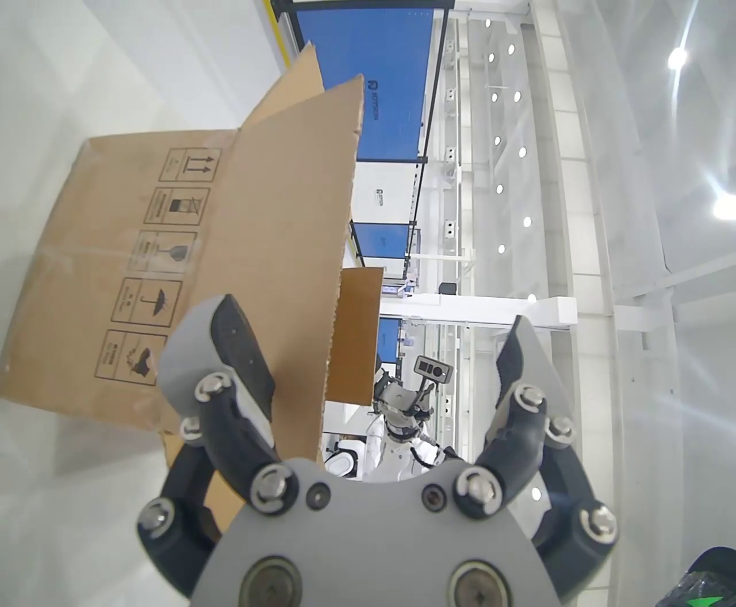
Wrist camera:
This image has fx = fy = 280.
Distance between pixel column 569, row 460 and pixel column 221, row 111 please
Use m. Number only. -> 1.811
In three-dimensional space, how far apart are pixel column 259, row 369 and pixel column 497, row 315? Use m. Number only. -> 5.861
Give me the range from the camera to pixel column 497, row 315. Use m. Number only. -> 5.426
Of the two, pixel column 262, row 440 and pixel column 259, row 369, which one is farther back? -> pixel column 259, row 369
Can you tell how much farther the camera is from pixel column 221, row 111 than from pixel column 197, row 91? Use m. Number only. -> 0.178
Can you see whether pixel column 400, row 272 or pixel column 569, row 460 is farther from the camera? -> pixel column 400, row 272
